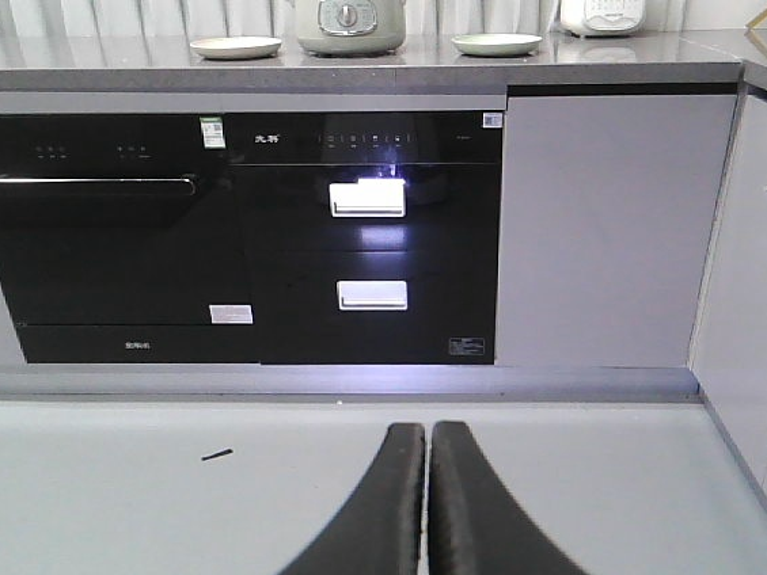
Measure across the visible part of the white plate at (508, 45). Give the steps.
Physical size ≈ 17.5 cm
Endpoints: (455, 45), (538, 45)
Apparent size = 538 - 455 = 83 px
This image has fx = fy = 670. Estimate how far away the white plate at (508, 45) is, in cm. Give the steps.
Distance from the camera = focal length × physical size / apparent size = 670 × 17.5 / 83 = 141.3 cm
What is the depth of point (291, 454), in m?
1.530
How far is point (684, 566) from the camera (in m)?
1.228
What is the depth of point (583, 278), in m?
1.551
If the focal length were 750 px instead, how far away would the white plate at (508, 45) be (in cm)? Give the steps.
Distance from the camera = focal length × physical size / apparent size = 750 × 17.5 / 83 = 158.1 cm
